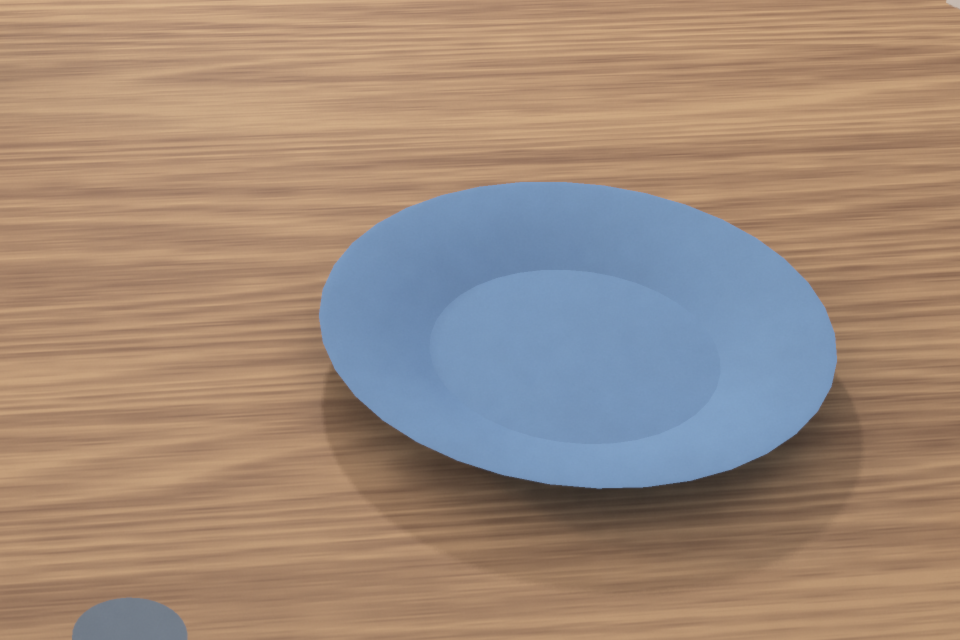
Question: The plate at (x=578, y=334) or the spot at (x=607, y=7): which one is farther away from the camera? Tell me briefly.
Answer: The spot at (x=607, y=7) is further.

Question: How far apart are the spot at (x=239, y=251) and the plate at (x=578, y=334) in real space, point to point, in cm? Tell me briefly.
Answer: About 13.0 cm.

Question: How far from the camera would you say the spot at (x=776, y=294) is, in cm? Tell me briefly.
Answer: The depth is 112.5 cm.

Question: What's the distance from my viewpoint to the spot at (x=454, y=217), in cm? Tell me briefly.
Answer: About 114.9 cm from the camera.

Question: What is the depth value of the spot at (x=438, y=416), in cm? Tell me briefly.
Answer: Looks like 105.6 cm.

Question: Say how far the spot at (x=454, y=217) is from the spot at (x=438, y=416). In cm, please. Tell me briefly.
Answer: approx 11.7 cm

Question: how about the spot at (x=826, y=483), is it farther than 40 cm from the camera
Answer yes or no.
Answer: Yes

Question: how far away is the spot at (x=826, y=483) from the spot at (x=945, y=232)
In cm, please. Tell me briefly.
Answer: 16.8 cm or so.

